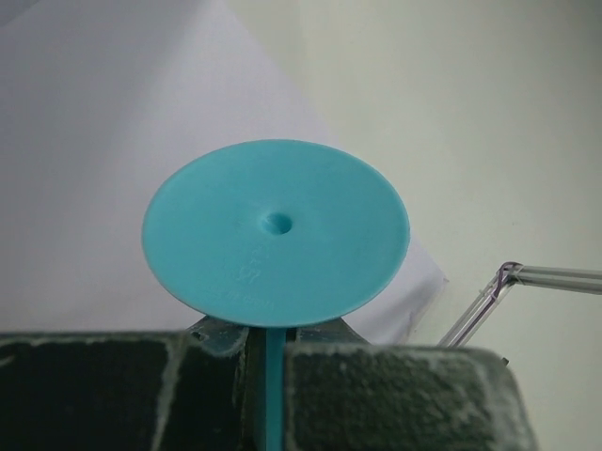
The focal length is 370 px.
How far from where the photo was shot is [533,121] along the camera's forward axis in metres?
1.047

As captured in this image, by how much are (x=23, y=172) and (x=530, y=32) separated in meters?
1.314

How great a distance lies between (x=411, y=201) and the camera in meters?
0.909

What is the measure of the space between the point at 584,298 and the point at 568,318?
84mm

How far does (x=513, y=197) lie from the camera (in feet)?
3.328

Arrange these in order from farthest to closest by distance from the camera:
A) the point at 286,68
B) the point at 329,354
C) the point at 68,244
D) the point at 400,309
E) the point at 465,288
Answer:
1. the point at 465,288
2. the point at 400,309
3. the point at 286,68
4. the point at 68,244
5. the point at 329,354

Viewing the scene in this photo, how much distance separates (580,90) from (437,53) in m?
0.537

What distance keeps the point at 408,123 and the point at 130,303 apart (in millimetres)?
743

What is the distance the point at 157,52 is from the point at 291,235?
0.748 meters

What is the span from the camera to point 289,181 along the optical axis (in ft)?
0.380

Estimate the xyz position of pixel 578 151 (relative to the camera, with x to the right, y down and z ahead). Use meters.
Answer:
(0.847, -0.232, 1.106)

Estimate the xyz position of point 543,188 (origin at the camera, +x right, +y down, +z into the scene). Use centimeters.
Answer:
(70.2, -11.5, 105.2)

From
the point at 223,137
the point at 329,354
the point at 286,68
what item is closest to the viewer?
the point at 329,354

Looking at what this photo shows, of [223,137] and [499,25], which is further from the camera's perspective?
[499,25]

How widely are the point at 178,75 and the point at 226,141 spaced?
0.155 meters

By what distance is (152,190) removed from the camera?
692 mm

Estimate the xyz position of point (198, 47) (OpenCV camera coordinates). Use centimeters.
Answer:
(-20.4, -36.2, 73.1)

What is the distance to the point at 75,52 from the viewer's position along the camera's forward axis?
2.184ft

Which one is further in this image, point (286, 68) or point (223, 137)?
point (286, 68)

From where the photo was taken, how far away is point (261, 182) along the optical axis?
11.5cm

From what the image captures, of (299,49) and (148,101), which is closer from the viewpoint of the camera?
(148,101)

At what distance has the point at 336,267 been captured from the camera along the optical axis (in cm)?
9.5

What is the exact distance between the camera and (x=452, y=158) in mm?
952
